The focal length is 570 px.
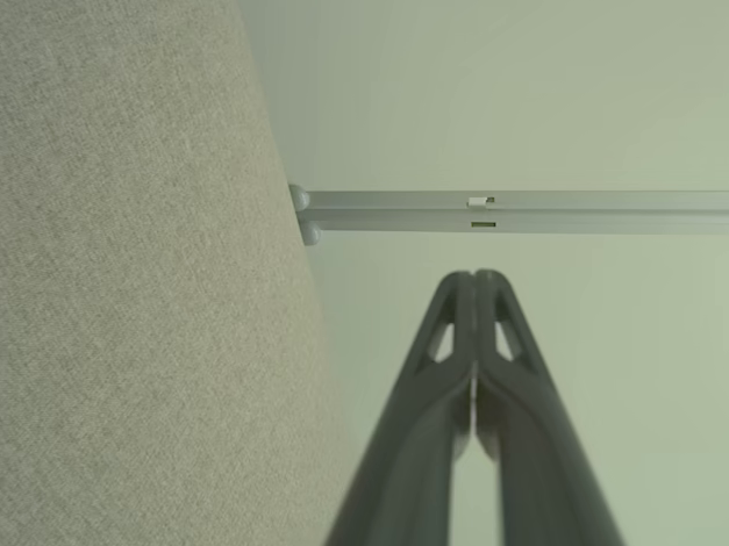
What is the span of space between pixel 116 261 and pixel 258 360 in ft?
0.475

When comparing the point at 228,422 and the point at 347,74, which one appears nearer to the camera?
the point at 228,422

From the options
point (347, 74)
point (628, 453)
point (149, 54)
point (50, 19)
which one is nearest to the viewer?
point (50, 19)

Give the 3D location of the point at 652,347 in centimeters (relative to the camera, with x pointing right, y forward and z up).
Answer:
(42.1, 77.9, -11.1)

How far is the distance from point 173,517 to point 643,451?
0.835 m

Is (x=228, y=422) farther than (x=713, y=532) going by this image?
No

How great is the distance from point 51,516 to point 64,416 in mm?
36

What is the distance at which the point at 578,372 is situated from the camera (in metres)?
0.833

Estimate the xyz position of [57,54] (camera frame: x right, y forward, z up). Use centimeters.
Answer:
(-11.2, 22.4, 8.1)

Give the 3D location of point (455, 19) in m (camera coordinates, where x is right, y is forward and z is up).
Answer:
(0.100, 0.607, 0.280)

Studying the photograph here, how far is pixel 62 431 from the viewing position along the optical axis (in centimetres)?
23.0

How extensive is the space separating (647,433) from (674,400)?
0.274 feet

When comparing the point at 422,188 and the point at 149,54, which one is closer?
the point at 149,54

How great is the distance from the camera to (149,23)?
27.5cm

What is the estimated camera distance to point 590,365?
2.693 feet

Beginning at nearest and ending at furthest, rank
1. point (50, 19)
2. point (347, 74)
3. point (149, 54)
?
point (50, 19) < point (149, 54) < point (347, 74)

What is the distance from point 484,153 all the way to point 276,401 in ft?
1.389

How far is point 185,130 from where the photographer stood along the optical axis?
0.304 metres

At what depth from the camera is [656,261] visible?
705 mm

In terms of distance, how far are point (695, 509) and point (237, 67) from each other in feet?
3.439

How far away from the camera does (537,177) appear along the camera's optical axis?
2.269 ft

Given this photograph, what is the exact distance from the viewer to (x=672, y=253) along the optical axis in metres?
0.693

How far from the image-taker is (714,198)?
24.02 inches
